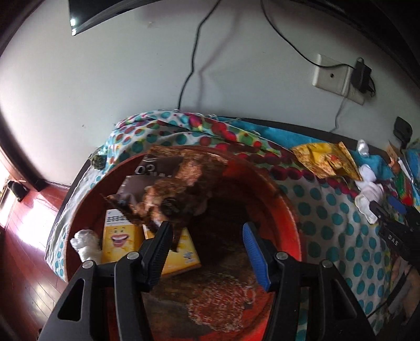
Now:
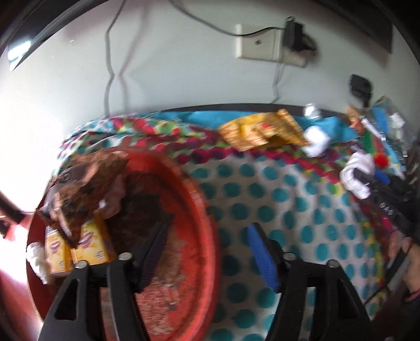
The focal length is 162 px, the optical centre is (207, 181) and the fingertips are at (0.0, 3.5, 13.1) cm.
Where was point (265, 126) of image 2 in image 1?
[334, 158]
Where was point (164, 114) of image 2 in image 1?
[243, 123]
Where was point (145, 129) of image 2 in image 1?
[225, 134]
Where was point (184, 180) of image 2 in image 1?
[280, 196]
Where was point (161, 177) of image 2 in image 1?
[248, 186]
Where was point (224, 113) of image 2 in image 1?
[295, 135]
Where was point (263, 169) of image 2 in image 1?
[327, 195]
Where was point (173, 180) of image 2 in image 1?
[264, 192]
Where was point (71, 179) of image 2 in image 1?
[156, 171]
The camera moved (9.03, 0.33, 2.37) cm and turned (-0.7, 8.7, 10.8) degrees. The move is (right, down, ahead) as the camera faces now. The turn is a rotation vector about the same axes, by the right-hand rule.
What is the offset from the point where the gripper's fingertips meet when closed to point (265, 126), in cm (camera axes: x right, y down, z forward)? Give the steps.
In image 1: (334, 158)
Lens distortion: too large to triangulate
Estimated depth ~ 23.0 cm
Right of the camera ~ 9.1 cm
Down from the camera ~ -8.6 cm
From the fingertips = (right, down, depth) - fingertips = (9.1, -8.6, 23.0) - (0.0, 3.5, 13.1) = (9.1, -12.1, 9.9) cm
If I closed now, would that point be between the fingertips? no
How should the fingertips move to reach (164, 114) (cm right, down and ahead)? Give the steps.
In image 1: (243, 123)
Lens distortion: too large to triangulate
Estimated depth ~ 30.9 cm
Right of the camera ~ -9.0 cm
Down from the camera ~ -14.0 cm
From the fingertips = (right, down, depth) - fingertips = (-9.0, -14.0, 30.9) - (0.0, 3.5, 13.1) = (-9.0, -17.5, 17.8) cm
If I closed now, would that point be between the fingertips? no
